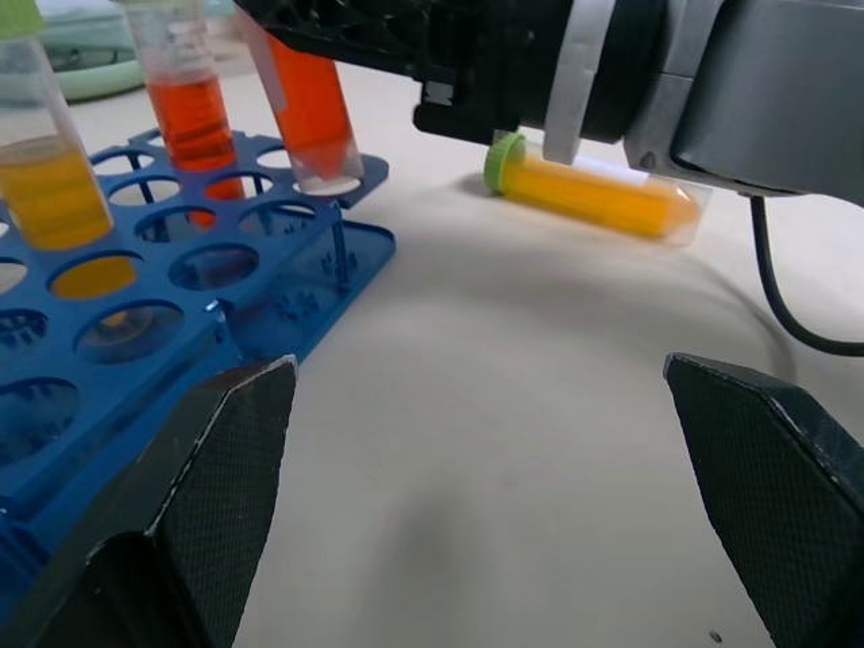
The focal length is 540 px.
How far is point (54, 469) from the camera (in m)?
0.11
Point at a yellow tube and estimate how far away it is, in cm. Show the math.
Pixel: (594, 184)
Endpoints: (486, 158), (697, 223)
Apparent span = √((697 - 486)² + (223 - 158)²) = 221 px
Real span ≈ 11.5 cm
Depth = focal length · real span / apparent span = 540 · 11.5 / 221 = 28.1 cm
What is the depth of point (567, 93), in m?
0.14
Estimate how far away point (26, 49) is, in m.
0.15
